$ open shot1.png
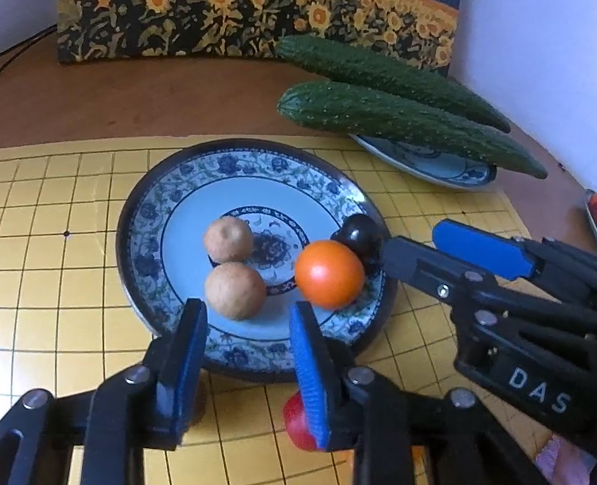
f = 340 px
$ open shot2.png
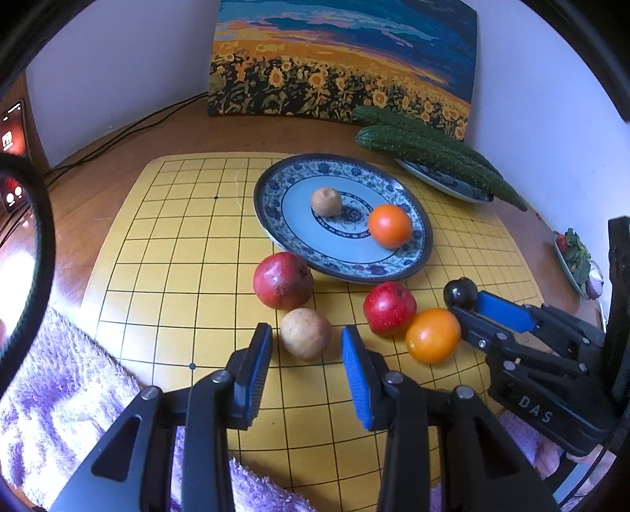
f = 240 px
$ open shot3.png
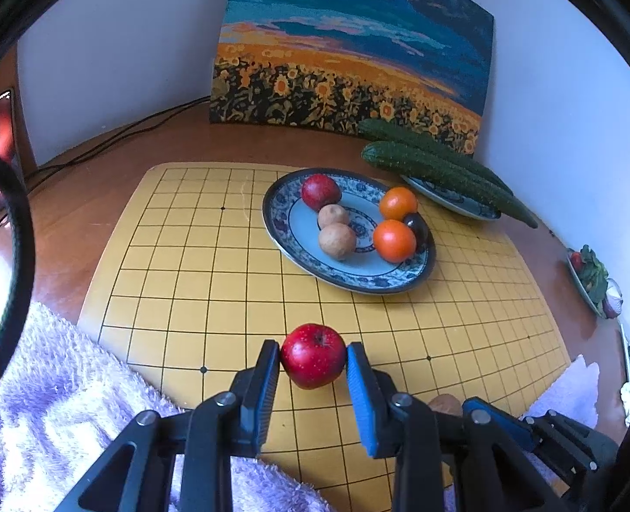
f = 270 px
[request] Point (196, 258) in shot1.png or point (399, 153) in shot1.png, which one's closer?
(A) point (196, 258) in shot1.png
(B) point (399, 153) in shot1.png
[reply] (A)
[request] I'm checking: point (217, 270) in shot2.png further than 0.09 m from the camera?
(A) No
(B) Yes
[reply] (B)
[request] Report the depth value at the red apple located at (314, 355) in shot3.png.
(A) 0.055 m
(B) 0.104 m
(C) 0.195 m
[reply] (B)
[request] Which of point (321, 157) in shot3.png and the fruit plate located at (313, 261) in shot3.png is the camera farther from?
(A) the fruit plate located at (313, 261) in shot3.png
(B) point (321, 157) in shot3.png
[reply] (B)
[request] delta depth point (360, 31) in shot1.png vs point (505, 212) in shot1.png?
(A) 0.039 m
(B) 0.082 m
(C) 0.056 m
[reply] (C)
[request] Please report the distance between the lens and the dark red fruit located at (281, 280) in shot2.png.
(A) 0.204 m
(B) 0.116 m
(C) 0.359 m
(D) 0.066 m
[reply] (B)
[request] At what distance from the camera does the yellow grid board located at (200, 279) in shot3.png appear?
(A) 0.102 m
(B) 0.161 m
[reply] (B)
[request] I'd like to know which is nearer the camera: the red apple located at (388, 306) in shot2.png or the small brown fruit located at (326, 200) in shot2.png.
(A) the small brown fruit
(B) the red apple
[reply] (B)
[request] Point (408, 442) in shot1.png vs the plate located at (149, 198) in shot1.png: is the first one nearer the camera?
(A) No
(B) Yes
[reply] (B)
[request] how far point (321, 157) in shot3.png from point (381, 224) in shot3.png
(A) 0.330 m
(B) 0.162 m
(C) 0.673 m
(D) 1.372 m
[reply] (B)
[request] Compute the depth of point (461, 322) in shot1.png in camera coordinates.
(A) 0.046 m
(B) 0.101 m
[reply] (B)
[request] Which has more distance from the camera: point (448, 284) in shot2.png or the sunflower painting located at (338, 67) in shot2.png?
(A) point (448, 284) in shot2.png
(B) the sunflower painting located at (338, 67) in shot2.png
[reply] (B)
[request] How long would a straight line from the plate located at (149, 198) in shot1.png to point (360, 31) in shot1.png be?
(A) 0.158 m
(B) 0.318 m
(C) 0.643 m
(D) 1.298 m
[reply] (B)
